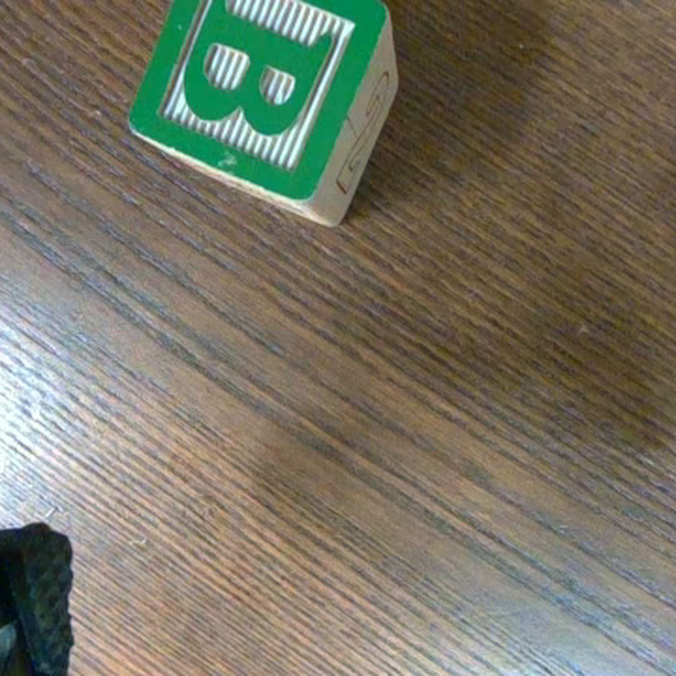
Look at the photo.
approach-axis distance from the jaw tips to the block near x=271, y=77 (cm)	2.3
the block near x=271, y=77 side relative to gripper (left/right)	left
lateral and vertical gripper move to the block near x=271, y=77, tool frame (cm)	1.3 left; 6.8 up
